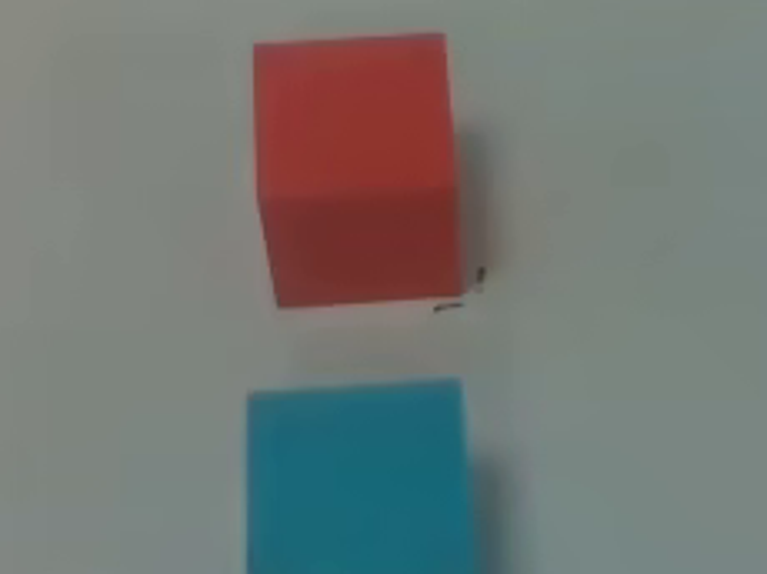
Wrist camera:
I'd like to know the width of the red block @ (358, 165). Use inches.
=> 1.6 in.
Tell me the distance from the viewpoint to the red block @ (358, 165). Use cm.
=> 40.2 cm.
